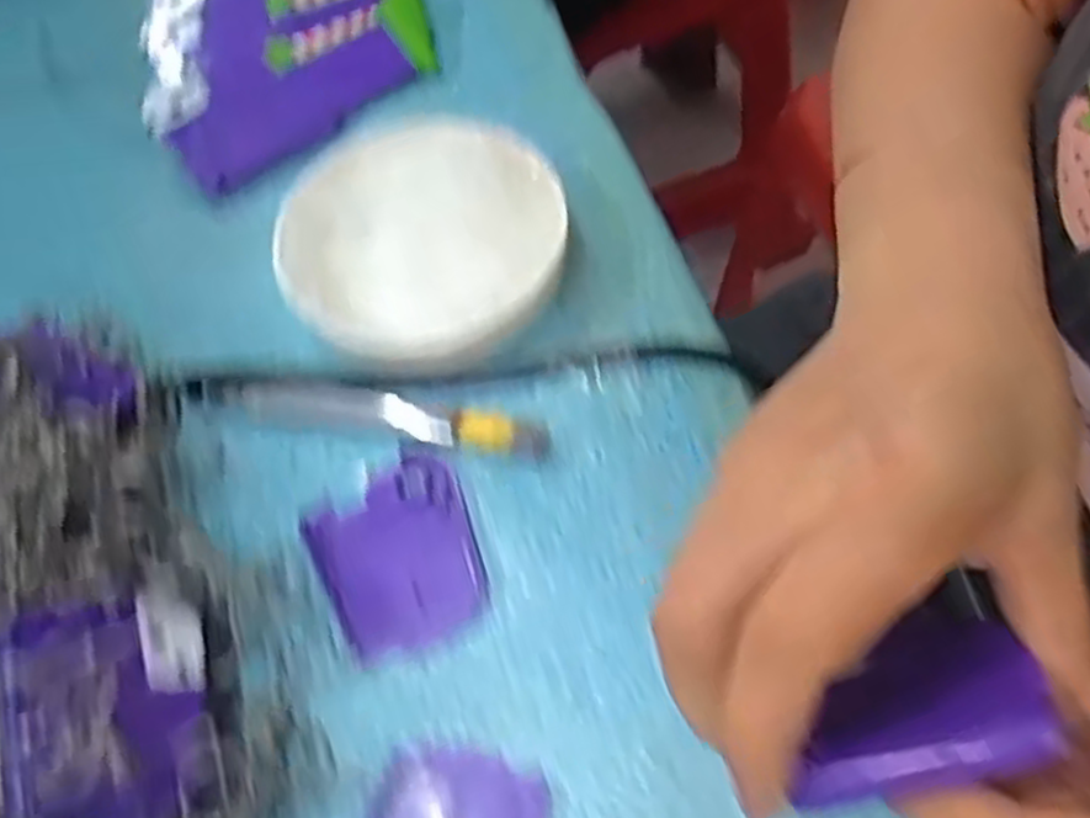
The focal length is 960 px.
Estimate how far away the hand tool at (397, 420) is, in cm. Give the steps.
Edge pixels: (202, 391), (549, 437)
True size across the line of sight ≈ 12.3 cm
Size in pixels = √((549 − 202)² + (437 − 391)²) = 350 px
Depth = focal length × true size / size in pixels = 960 × 12.3 / 350 = 33.7 cm
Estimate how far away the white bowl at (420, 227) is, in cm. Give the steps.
Edge pixels: (272, 241), (568, 241)
True size across the line of sight ≈ 11.2 cm
Size in pixels = 568 − 272 = 296 px
Depth = focal length × true size / size in pixels = 960 × 11.2 / 296 = 36.3 cm
